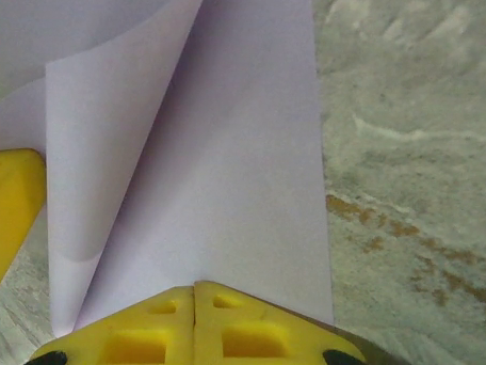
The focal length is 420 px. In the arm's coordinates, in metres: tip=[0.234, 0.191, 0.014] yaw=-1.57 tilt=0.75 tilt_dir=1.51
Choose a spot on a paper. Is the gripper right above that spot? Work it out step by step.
Paper: at (223, 205)
Going straight down, the gripper lands at: (200, 300)
Error right in the image ≈ 0.007 m
Error up in the image ≈ 0.028 m
Image right, in the arm's axes = (cos(yaw), sin(yaw)) = (cos(-1.57), sin(-1.57)) = (0.001, -1.000)
Image up, in the arm's axes = (-sin(yaw), cos(yaw)) = (1.000, 0.001)
Move = error right × image right + error up × image up = 0.007 × (0.001, -1.000) + 0.028 × (1.000, 0.001) = (0.028, -0.007) m
New position = tip + move = (0.234, 0.191) + (0.028, -0.007) = (0.262, 0.184) m
Distance to move = √(0.028² + (-0.007)²) = 0.029 m
Lined up (within 0.02 m)? 0.029 ≥ 0.02, so no
